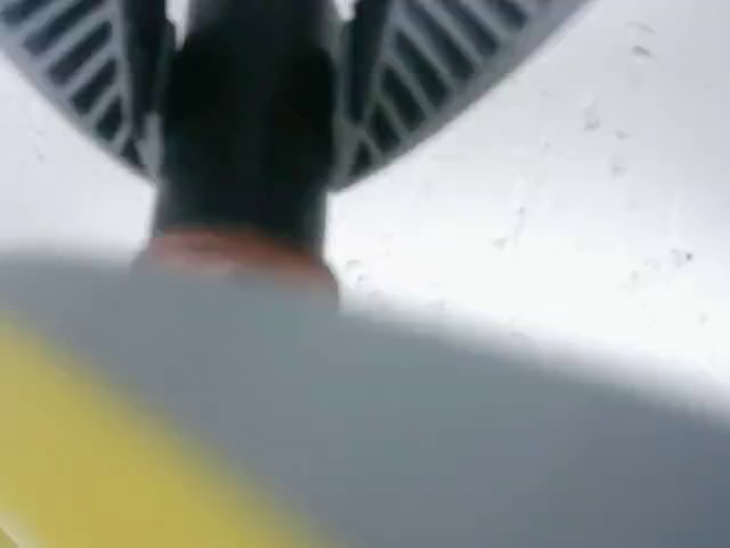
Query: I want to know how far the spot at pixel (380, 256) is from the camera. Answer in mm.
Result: 302 millimeters.
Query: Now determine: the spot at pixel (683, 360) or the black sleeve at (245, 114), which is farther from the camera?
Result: The spot at pixel (683, 360).
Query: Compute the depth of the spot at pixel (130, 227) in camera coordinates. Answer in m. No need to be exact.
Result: 0.29 meters.
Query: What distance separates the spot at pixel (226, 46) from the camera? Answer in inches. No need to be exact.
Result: 5 inches.
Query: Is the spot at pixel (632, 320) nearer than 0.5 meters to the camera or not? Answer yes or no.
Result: Yes.
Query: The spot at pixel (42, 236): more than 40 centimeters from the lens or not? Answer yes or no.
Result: No.
